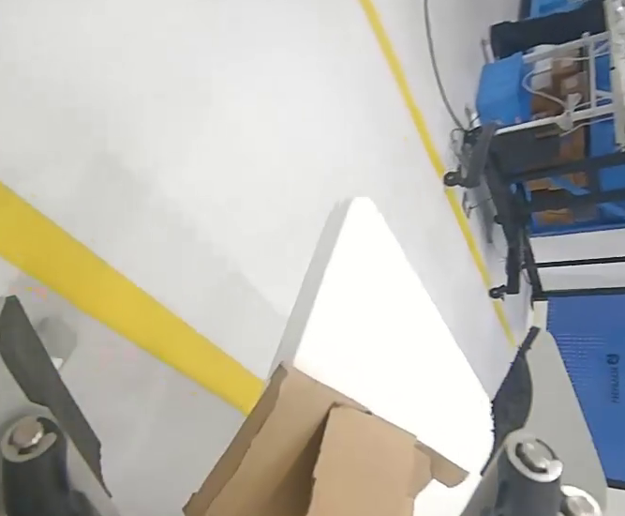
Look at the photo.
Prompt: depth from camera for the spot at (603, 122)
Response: Looking through the camera, the spot at (603, 122) is about 2.68 m away.

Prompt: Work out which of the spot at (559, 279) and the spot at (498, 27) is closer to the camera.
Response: Between the spot at (498, 27) and the spot at (559, 279), the nearer to the camera turns out to be the spot at (498, 27).

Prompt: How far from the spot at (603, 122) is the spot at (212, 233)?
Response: The direct distance between the spot at (212, 233) and the spot at (603, 122) works out to 2.62 m.

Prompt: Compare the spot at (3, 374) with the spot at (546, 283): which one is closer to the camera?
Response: Of the spot at (3, 374) and the spot at (546, 283), nearest the camera position is the spot at (3, 374).

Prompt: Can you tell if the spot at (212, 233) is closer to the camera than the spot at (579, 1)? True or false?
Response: True

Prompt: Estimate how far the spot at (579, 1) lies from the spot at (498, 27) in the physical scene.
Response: A string stretched from the spot at (498, 27) to the spot at (579, 1) would measure 1.29 m.

